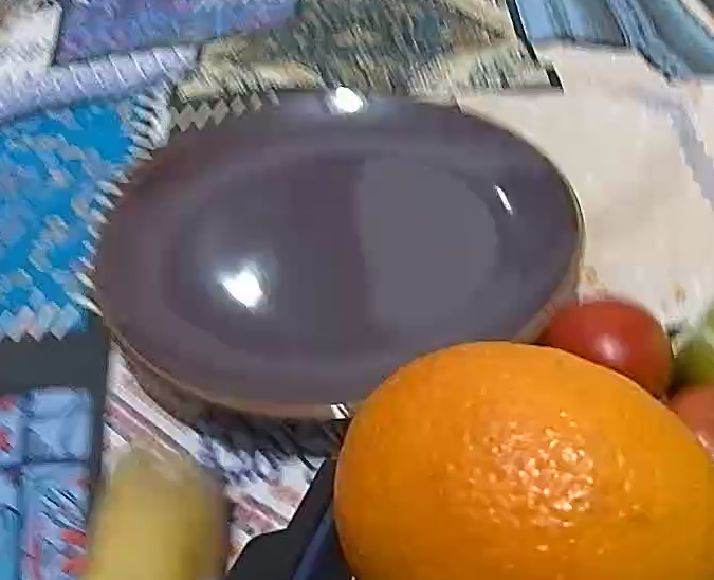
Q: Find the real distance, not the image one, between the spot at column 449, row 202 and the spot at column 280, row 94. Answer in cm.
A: Roughly 14.8 centimetres
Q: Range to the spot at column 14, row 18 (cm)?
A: Roughly 52.7 centimetres
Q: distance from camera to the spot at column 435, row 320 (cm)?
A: Roughly 22.9 centimetres
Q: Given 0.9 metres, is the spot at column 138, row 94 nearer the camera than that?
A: Yes
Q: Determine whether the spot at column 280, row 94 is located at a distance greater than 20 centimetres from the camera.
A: Yes
